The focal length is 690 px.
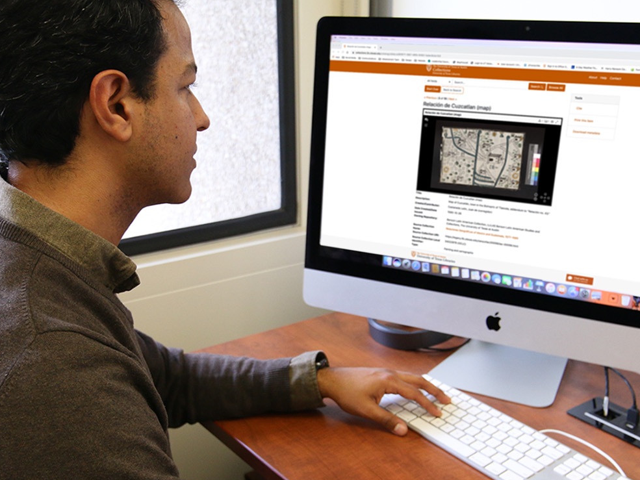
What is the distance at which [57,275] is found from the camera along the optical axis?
735mm

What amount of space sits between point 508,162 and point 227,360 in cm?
52

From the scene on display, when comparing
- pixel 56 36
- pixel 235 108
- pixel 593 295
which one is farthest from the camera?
pixel 235 108

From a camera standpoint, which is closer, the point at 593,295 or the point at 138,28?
the point at 138,28

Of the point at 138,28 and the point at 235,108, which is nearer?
the point at 138,28

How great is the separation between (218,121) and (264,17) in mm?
259

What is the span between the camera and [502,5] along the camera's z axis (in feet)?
4.31

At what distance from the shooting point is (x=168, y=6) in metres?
0.86

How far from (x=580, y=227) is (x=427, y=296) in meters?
0.26

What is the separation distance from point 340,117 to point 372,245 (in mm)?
212

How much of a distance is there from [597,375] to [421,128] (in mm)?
514

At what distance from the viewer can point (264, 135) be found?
1627 millimetres

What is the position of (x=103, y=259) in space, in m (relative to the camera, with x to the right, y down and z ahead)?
(-0.24, 0.02, 0.79)

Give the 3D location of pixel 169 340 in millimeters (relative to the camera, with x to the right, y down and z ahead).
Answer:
(-313, 209, 1462)

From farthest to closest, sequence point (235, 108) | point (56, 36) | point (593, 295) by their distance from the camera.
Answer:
point (235, 108)
point (593, 295)
point (56, 36)

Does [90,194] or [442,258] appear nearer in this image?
[90,194]

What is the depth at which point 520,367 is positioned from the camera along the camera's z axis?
1.13 metres

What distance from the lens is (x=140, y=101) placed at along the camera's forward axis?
816mm

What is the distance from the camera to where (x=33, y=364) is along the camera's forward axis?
64 centimetres

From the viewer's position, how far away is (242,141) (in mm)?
1597

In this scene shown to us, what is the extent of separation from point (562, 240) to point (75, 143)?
0.66 m

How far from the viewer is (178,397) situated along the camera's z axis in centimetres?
106

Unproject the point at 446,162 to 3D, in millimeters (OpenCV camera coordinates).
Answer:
(191, -117, 1034)
